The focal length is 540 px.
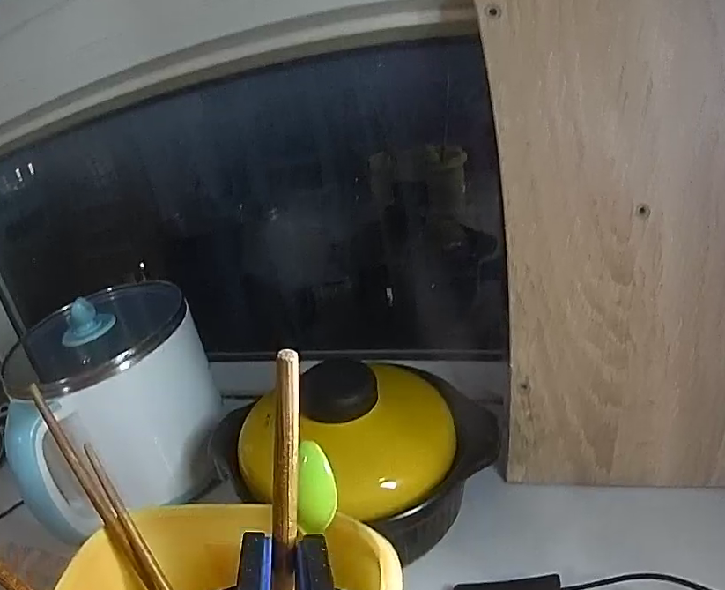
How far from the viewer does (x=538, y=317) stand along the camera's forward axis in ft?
1.131

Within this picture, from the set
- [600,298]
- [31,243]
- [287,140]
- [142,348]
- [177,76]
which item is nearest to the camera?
[600,298]

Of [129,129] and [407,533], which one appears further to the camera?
[129,129]

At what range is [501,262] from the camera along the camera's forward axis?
462mm

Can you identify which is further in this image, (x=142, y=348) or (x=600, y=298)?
(x=142, y=348)

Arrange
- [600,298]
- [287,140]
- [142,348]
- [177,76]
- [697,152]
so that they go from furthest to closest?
[287,140] > [177,76] > [142,348] > [600,298] > [697,152]

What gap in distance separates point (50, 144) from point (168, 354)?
293 mm

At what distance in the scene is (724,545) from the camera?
29.9 centimetres

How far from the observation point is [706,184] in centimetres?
28.6

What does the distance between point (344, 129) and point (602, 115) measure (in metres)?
0.213

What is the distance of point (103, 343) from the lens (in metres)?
0.372

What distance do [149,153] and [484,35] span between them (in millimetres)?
325

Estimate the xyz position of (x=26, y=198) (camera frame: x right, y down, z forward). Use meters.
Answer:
(-0.368, -0.126, 0.523)

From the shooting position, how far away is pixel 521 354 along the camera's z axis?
356mm

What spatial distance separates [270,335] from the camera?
1.804 ft

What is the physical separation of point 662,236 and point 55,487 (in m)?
0.446

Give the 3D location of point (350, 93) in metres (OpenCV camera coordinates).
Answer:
(-0.005, -0.164, 0.418)

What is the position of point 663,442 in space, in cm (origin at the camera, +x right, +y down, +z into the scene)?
(22.8, 9.5, 34.8)

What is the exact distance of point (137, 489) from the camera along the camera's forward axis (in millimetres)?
374

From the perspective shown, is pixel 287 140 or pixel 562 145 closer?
pixel 562 145

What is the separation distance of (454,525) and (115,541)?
24.4 cm

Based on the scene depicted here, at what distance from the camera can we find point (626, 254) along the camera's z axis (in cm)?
31.6

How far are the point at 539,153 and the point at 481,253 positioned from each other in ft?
0.527
